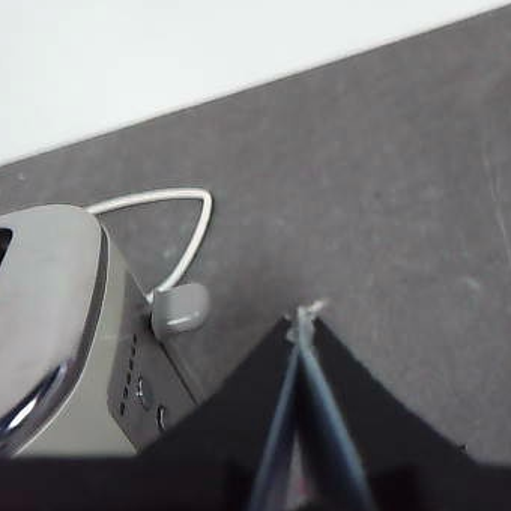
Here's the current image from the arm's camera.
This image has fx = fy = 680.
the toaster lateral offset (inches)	4.7 to the left
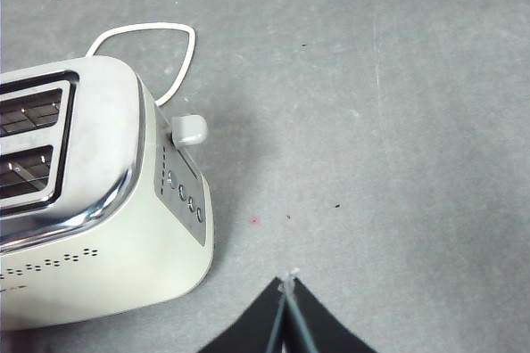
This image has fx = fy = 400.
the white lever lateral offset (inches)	3.2 to the left
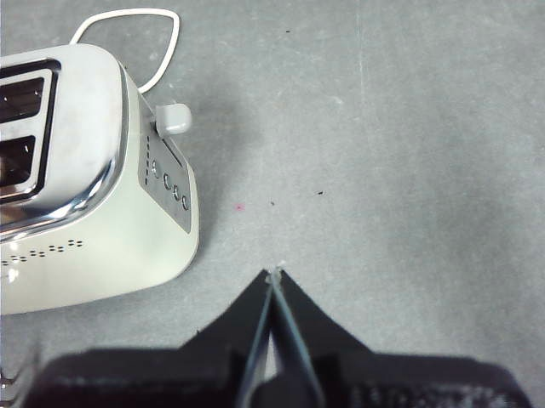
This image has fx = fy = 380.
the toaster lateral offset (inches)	4.4 to the left
